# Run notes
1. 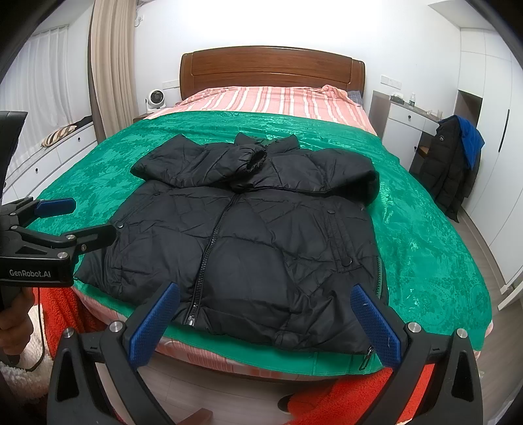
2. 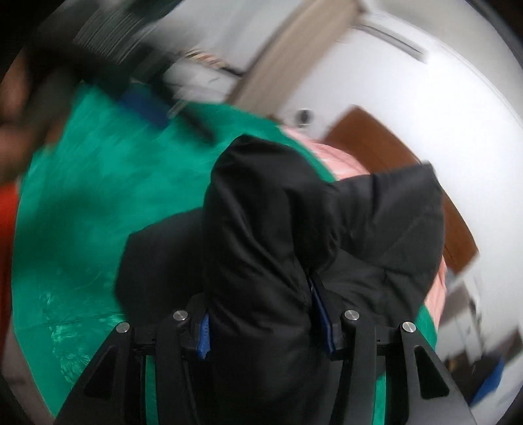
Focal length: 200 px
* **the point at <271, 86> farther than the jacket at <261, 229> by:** 1.52m
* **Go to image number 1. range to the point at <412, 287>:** 0.29m
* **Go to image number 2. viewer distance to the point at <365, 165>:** 1.54m
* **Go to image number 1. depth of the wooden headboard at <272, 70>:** 1.43m
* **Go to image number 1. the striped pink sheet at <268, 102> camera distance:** 1.32m
